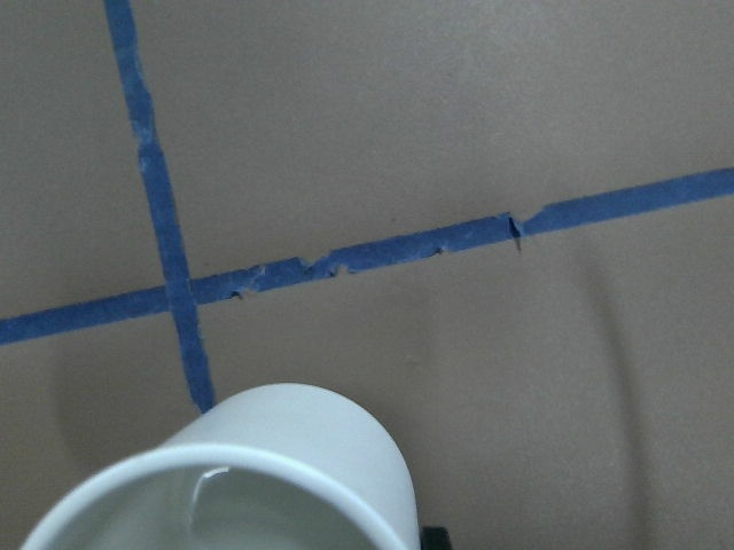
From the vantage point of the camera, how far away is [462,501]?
19.1 centimetres

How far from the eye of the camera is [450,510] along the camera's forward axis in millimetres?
191

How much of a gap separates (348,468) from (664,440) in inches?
4.62

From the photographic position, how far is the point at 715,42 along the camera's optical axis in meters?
0.185

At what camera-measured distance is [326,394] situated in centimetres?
19.0

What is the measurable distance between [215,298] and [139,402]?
4.9 cm

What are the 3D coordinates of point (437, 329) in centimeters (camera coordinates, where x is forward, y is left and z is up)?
(19.1, -2.5, -2.0)

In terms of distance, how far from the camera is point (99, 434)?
198mm

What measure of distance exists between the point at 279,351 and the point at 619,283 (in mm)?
124

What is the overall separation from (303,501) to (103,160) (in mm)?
143

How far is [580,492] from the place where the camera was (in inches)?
7.43

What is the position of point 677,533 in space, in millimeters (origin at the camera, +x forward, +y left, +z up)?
(187, -110, -92)

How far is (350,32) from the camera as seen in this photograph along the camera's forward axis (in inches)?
7.56

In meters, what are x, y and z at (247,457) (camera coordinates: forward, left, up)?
(0.144, 0.033, -0.050)

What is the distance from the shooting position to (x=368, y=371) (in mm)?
192

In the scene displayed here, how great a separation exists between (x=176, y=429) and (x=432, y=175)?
0.437ft

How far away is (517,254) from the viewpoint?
189 millimetres

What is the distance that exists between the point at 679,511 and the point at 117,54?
263 millimetres
